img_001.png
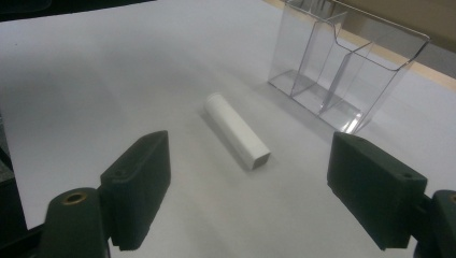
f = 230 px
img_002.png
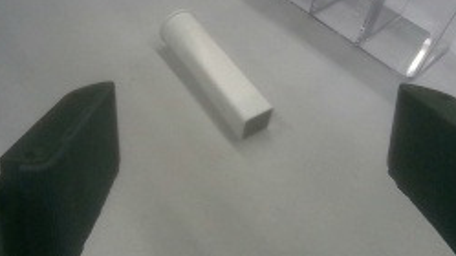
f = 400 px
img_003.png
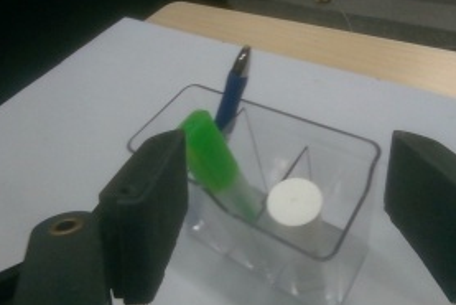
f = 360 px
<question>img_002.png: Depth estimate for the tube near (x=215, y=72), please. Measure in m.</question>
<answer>~0.221 metres</answer>
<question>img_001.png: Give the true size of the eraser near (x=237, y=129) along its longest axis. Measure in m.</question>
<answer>~0.090 metres</answer>
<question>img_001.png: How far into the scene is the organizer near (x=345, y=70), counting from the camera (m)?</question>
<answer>~0.223 metres</answer>
